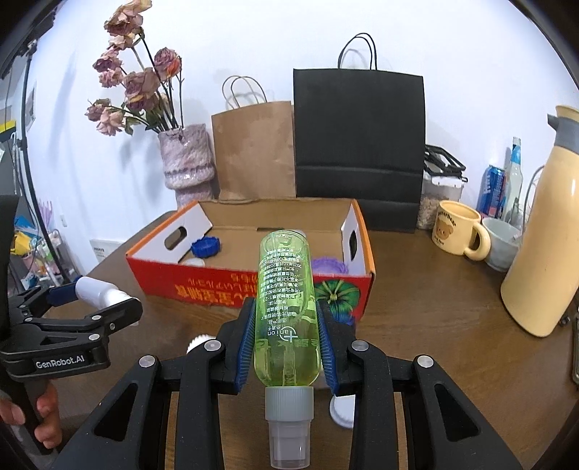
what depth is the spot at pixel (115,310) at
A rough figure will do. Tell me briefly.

Looks like 115 mm.

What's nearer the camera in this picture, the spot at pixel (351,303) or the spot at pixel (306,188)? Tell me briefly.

The spot at pixel (351,303), by the look of it.

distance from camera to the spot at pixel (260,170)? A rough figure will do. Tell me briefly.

About 464 mm.

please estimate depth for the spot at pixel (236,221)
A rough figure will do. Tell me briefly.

456 mm or so.

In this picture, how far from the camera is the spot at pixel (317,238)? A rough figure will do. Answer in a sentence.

The depth is 411 mm.

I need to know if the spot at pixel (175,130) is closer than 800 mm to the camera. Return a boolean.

true

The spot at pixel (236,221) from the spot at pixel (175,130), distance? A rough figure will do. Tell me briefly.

Roughly 254 mm.

